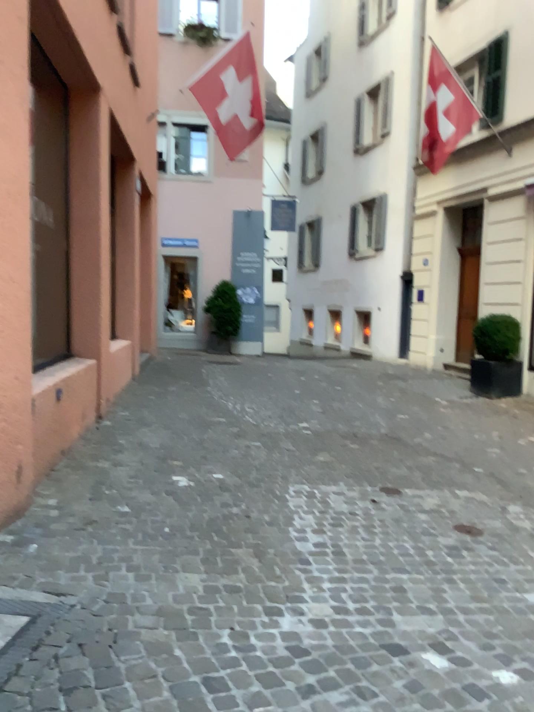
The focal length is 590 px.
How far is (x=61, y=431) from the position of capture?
14.7ft

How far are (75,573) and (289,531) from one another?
1327mm

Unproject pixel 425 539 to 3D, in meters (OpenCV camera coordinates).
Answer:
(1.00, 1.19, 3.67)

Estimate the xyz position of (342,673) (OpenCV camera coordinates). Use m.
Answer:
(0.28, 1.20, 2.17)

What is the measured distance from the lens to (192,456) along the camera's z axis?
4.99 meters

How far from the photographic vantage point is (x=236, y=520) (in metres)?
3.66

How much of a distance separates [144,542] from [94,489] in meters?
0.91

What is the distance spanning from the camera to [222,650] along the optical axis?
7.30 ft

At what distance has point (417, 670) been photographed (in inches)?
88.7

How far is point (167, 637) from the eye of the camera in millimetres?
2270

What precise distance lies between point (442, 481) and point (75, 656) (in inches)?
142

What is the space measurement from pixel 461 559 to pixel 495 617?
68 cm

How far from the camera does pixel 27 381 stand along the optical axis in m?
3.32

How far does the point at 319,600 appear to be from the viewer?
2729mm

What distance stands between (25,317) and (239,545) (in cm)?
173

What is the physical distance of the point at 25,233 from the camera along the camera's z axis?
10.6 feet

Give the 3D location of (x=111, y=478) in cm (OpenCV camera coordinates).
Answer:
(-111, 93, 421)
